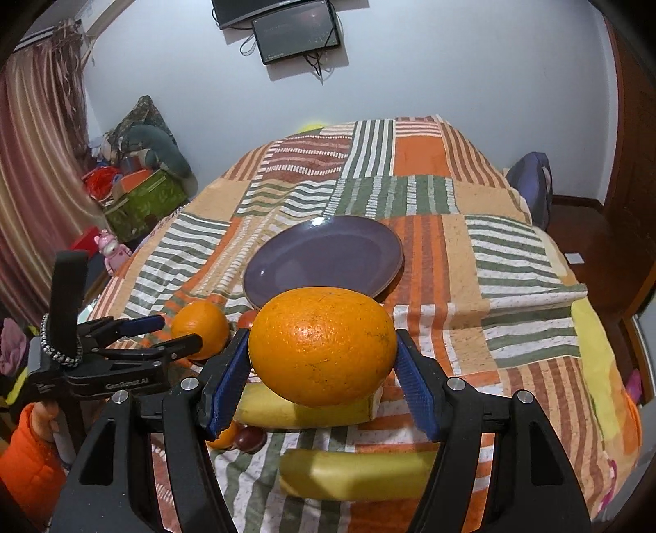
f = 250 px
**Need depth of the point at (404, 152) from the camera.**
That's 484 millimeters.

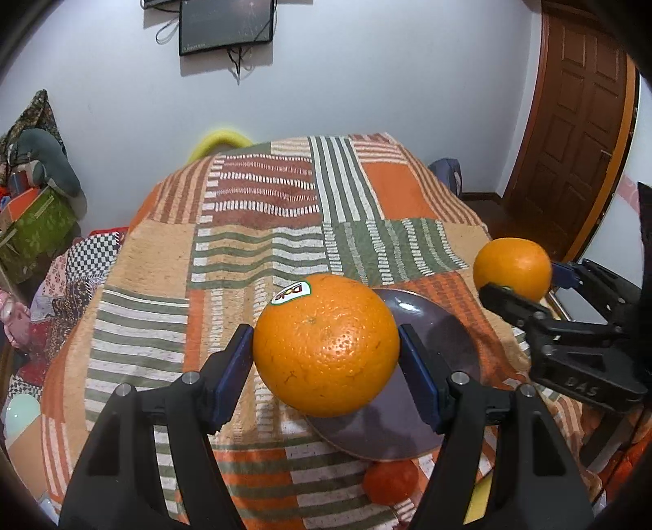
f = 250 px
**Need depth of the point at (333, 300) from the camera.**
That's 98 millimeters.

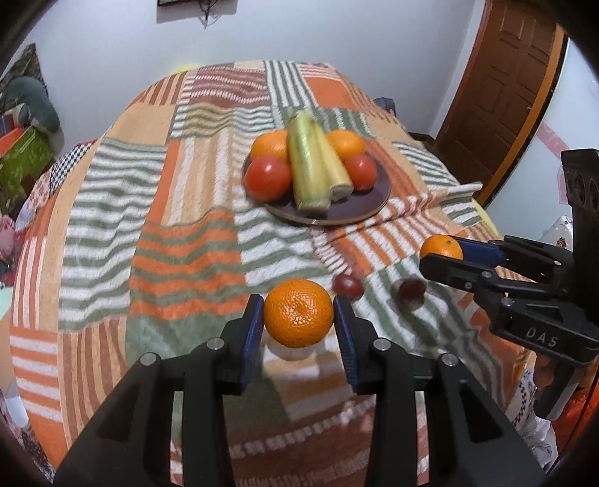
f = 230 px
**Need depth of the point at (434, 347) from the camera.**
That's 159 millimeters.

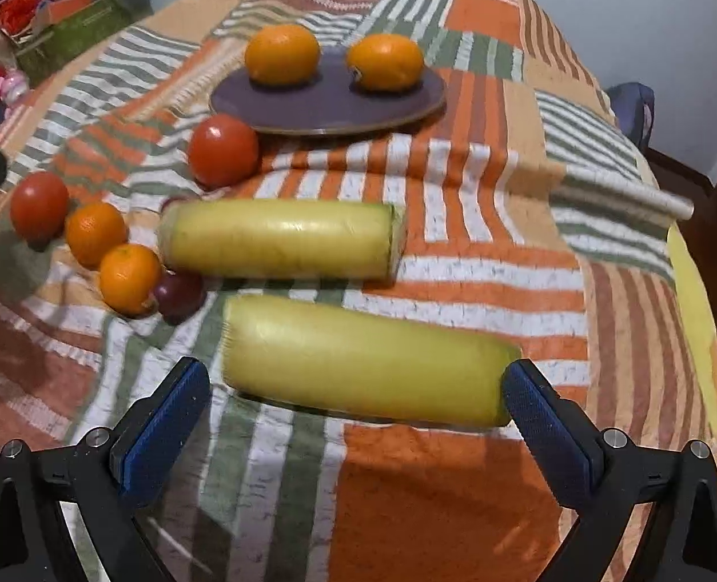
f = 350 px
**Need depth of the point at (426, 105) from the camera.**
That's 231 millimeters.

